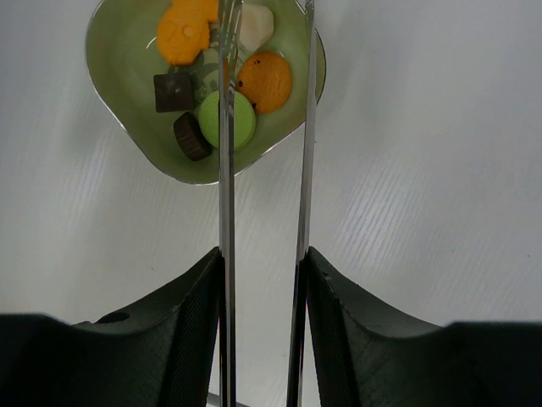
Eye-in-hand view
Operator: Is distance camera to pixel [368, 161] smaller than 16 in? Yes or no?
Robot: Yes.
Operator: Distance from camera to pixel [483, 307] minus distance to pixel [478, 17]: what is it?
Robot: Just about 1.8 in.
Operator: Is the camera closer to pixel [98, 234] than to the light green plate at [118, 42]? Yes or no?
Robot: No.
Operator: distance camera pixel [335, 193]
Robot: Close to 10.5 in.
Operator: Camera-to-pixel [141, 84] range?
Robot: The camera is 9.8 in from pixel [141, 84].
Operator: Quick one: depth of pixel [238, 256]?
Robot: The depth is 11.1 in.
